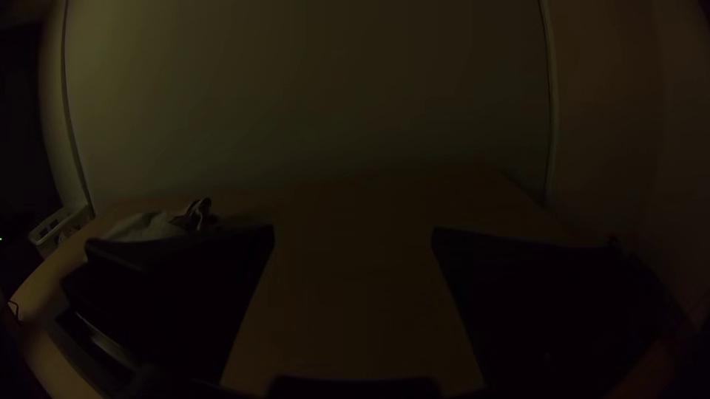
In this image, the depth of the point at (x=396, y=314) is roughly 21 cm.
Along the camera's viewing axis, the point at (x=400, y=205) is 42 cm out.
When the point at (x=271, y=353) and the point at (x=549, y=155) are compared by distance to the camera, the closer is the point at (x=271, y=353).
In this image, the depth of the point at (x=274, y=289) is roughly 26 cm.
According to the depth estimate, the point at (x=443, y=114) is 56 cm from the camera.
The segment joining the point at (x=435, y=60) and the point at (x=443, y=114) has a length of 13 cm.
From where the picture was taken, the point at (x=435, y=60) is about 52 cm away.
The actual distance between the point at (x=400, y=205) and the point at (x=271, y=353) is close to 30 cm.
